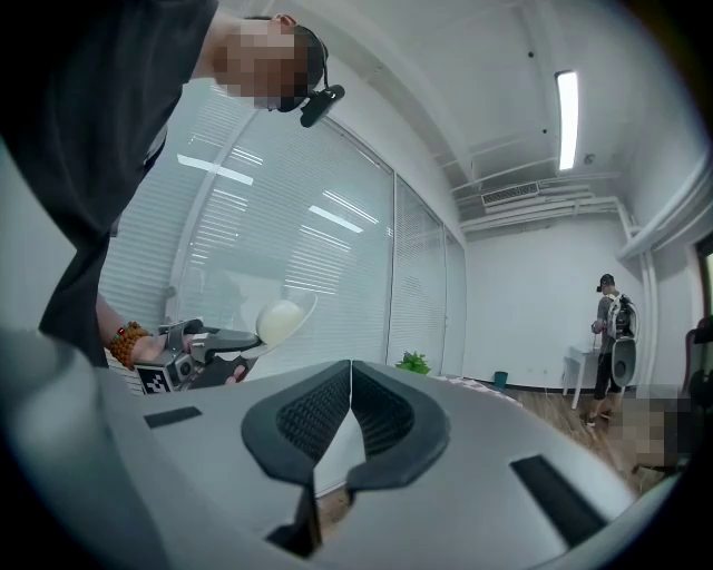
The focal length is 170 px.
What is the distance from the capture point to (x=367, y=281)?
1.055 metres

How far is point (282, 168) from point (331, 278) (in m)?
0.619

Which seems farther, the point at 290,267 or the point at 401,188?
the point at 401,188

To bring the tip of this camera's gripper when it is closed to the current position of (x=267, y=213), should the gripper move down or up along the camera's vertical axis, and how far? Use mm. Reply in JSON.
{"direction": "up", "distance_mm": 352}

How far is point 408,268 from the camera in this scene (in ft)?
4.652

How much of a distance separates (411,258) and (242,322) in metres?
1.356

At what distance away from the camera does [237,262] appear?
57.3 cm

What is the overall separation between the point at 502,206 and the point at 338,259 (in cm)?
283.0

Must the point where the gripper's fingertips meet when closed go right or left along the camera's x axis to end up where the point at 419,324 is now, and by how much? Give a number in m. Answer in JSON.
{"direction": "right", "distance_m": 0.592}

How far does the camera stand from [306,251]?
2.576 ft

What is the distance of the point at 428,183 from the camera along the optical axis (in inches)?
74.31

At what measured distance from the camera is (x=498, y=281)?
2401 millimetres

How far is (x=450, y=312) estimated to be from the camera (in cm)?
204.6

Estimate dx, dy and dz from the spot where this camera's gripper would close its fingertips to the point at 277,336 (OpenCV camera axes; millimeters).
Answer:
(-107, 28, 118)

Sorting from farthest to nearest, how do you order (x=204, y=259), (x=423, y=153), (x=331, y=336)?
(x=423, y=153) > (x=331, y=336) > (x=204, y=259)

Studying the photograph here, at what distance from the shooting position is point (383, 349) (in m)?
1.118

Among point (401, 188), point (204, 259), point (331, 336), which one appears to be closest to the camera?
point (204, 259)

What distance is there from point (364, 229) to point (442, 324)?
1.483 metres

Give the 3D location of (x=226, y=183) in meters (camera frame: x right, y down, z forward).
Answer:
(-0.535, -0.406, 0.534)

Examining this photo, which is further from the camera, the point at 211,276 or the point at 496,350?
the point at 496,350

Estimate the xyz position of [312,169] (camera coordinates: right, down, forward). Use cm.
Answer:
(-24.5, -62.6, 82.8)

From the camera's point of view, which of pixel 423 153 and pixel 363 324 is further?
pixel 423 153

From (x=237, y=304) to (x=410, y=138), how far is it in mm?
2605

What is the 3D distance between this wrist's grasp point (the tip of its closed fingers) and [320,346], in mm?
753

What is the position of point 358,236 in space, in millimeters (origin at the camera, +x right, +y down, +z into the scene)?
(12, -279, 1027)

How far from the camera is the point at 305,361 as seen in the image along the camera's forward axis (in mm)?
725

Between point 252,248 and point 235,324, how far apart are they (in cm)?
30.6
